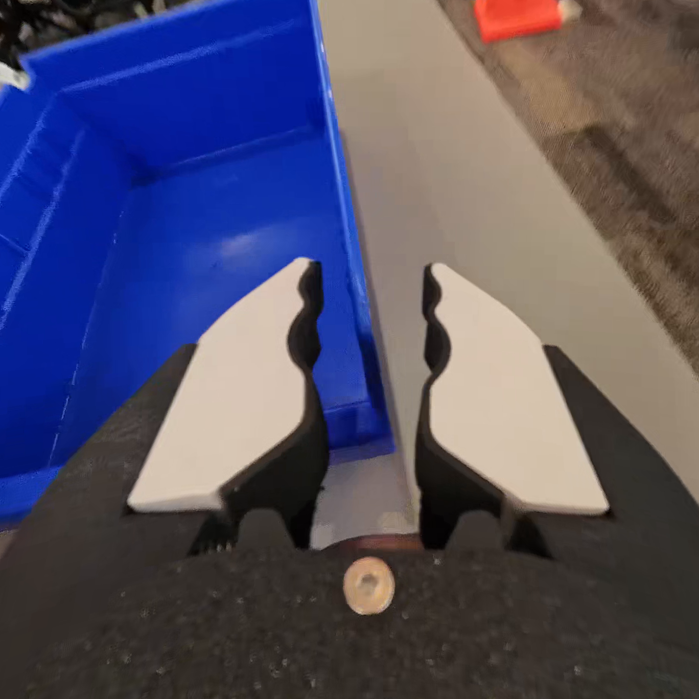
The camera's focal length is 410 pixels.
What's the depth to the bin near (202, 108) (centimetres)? 31.1 cm
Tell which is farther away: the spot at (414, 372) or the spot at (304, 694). the spot at (414, 372)
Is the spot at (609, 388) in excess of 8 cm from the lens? yes
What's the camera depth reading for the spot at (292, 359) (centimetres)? 9.0 cm
